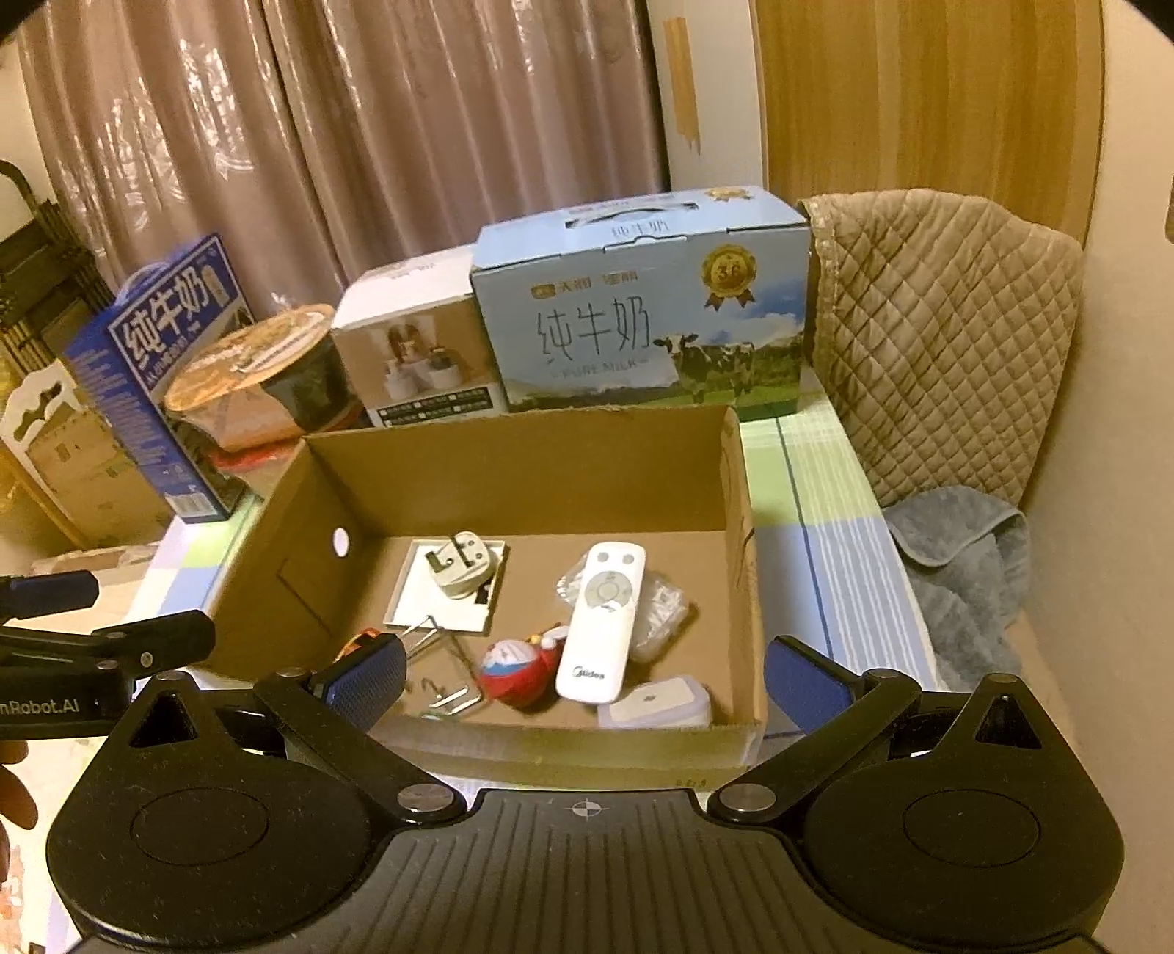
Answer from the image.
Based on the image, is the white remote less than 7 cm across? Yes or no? Yes.
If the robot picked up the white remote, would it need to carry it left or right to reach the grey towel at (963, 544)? Right.
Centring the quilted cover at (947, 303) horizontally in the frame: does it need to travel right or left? Left.
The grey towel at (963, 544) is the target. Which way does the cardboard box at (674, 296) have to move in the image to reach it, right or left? Right.
